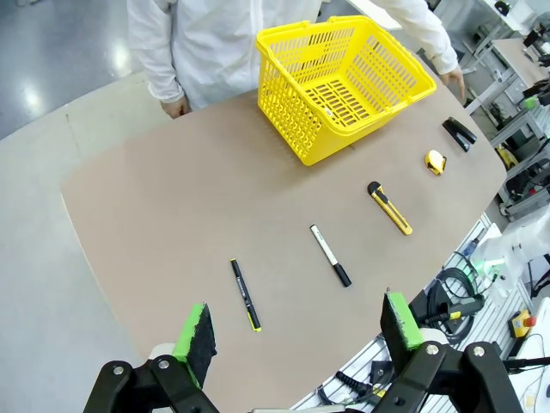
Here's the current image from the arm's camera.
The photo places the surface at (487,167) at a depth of 84.3 centimetres.
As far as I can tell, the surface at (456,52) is 227.9 centimetres from the camera.
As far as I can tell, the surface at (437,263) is 65.4 centimetres from the camera.
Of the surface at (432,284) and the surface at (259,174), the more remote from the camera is the surface at (432,284).
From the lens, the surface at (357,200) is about 65.6 centimetres away.
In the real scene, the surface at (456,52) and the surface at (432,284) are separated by 257.4 centimetres, point to point.
